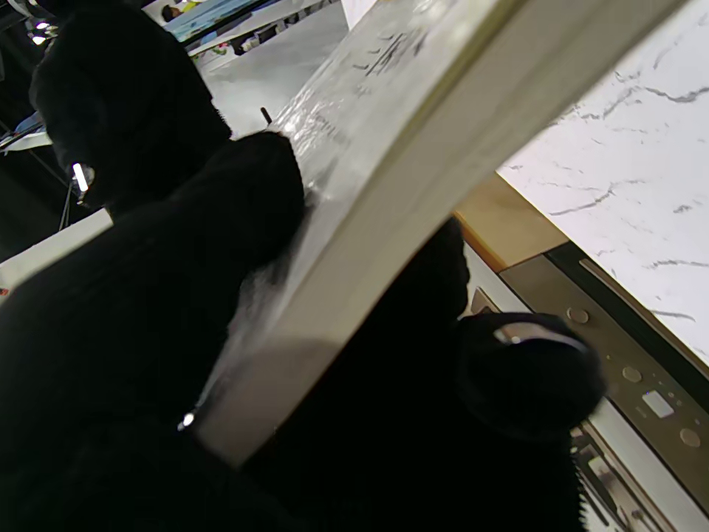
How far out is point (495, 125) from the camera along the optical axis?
70 mm

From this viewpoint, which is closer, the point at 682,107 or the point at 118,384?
the point at 118,384

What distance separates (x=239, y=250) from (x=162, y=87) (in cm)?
17.3

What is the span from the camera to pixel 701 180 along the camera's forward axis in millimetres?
269

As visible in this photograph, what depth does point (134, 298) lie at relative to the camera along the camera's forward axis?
0.195ft

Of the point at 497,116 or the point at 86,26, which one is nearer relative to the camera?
the point at 497,116

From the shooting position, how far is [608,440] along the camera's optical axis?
451mm

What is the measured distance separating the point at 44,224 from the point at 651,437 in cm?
470.6

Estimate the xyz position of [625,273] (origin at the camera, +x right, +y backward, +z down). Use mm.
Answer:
(247, -381, 7)

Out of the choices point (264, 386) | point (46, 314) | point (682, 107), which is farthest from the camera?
point (682, 107)

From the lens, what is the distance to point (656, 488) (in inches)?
16.23

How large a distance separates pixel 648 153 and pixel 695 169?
35 mm

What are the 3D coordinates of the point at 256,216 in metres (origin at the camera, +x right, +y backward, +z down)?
(-0.020, -0.082, -0.010)

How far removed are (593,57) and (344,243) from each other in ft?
0.163

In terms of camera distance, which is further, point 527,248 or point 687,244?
point 527,248

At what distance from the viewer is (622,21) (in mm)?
66

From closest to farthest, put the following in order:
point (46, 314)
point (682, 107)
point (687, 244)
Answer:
point (46, 314) < point (682, 107) < point (687, 244)

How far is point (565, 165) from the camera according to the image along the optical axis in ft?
1.293

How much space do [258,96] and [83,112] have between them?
228.7cm

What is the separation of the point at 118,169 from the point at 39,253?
123.8cm

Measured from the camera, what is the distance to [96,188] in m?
0.193

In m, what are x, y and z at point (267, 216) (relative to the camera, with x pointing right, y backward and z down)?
(-0.018, -0.084, -0.010)

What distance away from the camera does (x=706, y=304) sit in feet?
1.012
